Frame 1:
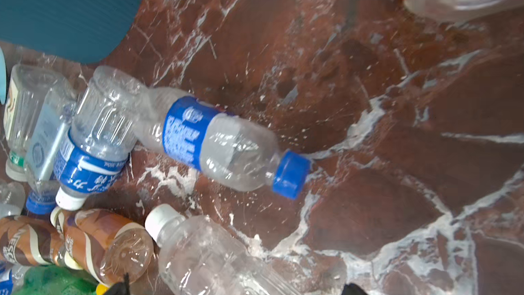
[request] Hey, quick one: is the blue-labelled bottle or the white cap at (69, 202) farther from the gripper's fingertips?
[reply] white cap
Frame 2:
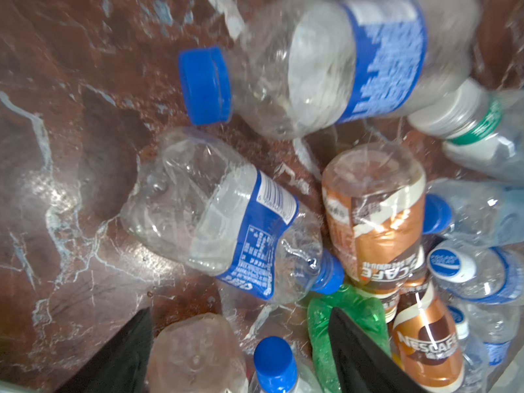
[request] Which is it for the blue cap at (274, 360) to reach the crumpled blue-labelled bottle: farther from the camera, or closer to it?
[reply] closer
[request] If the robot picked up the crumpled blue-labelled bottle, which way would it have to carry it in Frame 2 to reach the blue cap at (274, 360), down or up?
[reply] down
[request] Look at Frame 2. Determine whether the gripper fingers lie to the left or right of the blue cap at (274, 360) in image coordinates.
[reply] left
